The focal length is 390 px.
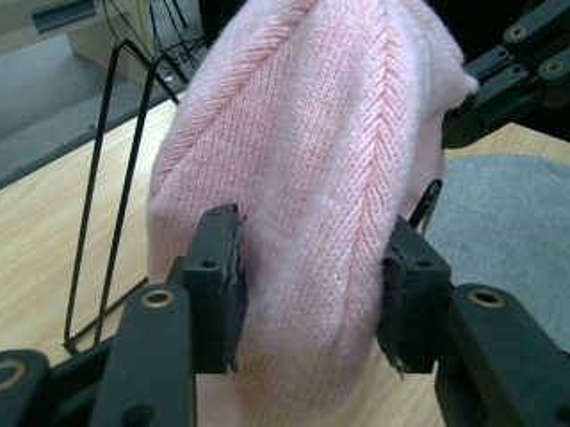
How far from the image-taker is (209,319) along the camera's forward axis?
2.95 inches

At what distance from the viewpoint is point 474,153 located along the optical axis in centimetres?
42.8

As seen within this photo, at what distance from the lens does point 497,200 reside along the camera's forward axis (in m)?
0.37

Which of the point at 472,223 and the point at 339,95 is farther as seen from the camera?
the point at 472,223

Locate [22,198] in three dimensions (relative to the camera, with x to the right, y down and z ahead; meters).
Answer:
(-0.242, -0.014, 0.336)

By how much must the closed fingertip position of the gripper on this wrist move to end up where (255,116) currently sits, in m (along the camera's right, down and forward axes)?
(-0.011, -0.036, 0.004)

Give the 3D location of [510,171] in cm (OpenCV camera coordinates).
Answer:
(22.1, -4.1, 39.6)

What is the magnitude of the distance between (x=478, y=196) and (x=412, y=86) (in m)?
0.31

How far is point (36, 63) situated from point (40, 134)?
1.881ft

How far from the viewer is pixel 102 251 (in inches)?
11.90

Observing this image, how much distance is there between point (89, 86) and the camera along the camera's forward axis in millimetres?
1546

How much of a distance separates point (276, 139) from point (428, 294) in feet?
0.21

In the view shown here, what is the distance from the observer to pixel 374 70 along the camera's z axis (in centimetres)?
10.2

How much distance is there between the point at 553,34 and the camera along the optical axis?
0.564 ft

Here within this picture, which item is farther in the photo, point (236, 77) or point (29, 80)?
point (29, 80)

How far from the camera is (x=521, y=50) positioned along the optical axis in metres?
0.17

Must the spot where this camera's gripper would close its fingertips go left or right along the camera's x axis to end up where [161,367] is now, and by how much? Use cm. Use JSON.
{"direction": "left", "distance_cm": 1.9}

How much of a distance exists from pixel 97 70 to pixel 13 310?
1677 mm

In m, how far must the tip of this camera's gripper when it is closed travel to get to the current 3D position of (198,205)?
0.03

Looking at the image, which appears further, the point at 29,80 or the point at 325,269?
the point at 29,80

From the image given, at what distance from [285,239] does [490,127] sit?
11.3 centimetres

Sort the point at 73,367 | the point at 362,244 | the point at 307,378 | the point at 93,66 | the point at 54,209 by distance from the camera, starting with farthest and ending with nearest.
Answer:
the point at 93,66 → the point at 54,209 → the point at 307,378 → the point at 362,244 → the point at 73,367

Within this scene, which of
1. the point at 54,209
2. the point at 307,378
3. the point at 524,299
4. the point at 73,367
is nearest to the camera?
the point at 73,367

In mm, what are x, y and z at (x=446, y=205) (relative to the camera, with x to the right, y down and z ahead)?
(146, -7, 362)

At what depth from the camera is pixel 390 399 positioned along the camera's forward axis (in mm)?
245

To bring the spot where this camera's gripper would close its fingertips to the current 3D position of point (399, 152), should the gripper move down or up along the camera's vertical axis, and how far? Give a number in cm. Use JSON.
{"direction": "up", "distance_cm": 2.0}

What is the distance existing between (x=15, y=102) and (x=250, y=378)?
5.768ft
